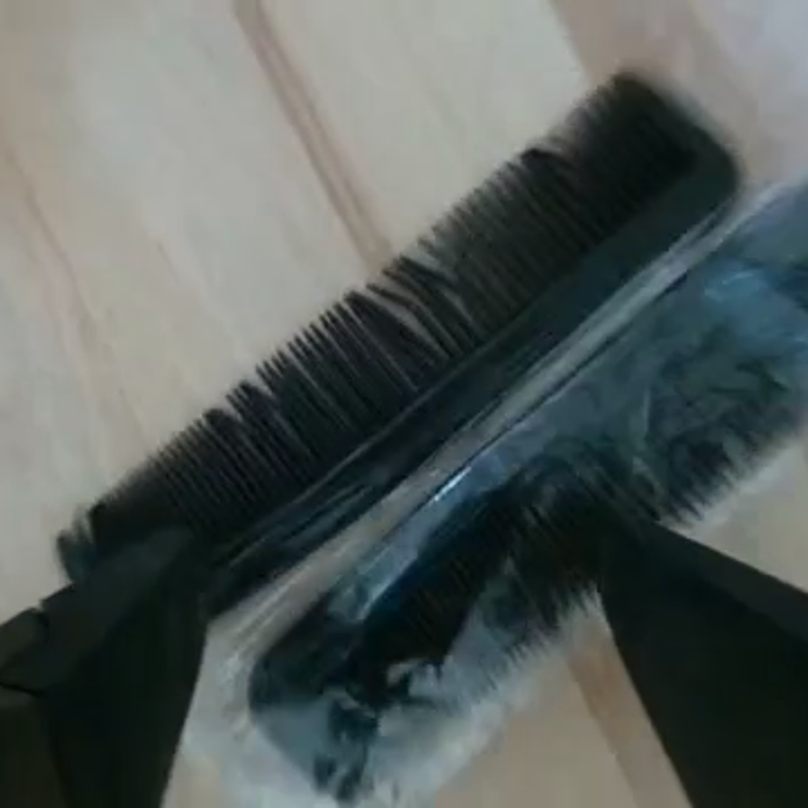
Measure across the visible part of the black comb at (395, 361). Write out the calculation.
True span ~ 2.8 cm
Edges: (344, 299), (453, 431)
Span in pixels = sqrt((453 - 344)**2 + (431 - 299)**2) = 171 px
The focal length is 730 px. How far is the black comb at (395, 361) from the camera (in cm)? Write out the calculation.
Distance = focal length * true span / span in pixels = 730 * 2.8 / 171 = 12.0 cm
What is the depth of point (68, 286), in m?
0.127
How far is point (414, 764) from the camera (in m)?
0.114
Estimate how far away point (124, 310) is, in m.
0.126
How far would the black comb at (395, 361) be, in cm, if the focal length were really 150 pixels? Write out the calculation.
Distance = focal length * true span / span in pixels = 150 * 2.8 / 171 = 2.5 cm
